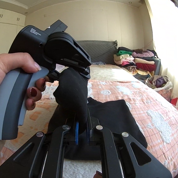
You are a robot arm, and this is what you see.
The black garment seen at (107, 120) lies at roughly twenty-four centimetres from the camera.
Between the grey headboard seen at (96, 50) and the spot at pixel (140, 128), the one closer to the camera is the spot at pixel (140, 128).
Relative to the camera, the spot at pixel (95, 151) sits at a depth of fifteen centimetres.
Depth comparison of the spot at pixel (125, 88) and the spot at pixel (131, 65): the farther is the spot at pixel (131, 65).
